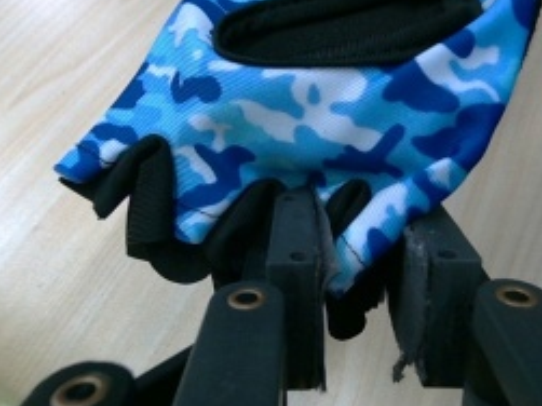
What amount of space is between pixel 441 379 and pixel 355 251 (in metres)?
0.026

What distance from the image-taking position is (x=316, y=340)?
2.97 inches

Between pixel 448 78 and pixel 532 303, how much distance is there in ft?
0.127

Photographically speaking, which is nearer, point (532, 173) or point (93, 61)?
point (532, 173)

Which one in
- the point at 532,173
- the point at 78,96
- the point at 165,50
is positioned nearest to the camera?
the point at 165,50

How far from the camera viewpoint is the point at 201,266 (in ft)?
0.334

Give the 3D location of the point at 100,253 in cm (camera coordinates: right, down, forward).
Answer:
(-6.5, 1.9, 18.7)

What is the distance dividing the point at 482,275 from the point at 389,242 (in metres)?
0.018

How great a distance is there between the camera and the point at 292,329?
75mm

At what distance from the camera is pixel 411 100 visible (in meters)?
0.079

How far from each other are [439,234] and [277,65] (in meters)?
0.041

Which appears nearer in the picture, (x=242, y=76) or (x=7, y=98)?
(x=242, y=76)

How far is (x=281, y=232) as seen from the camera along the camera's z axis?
0.269 feet

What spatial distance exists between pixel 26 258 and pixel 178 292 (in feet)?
0.226

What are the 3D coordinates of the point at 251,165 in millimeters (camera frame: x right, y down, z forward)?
(-4, -8, 93)

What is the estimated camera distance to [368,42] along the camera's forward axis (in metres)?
0.082

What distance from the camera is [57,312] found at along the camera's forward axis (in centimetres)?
17.8

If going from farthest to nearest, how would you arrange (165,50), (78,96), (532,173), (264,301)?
(78,96), (532,173), (165,50), (264,301)

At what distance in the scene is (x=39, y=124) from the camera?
236 millimetres

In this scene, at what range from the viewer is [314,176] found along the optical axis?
0.308 ft

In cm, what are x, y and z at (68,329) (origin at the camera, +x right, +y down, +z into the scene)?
(-7.1, 4.4, 17.3)

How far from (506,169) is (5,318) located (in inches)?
7.52
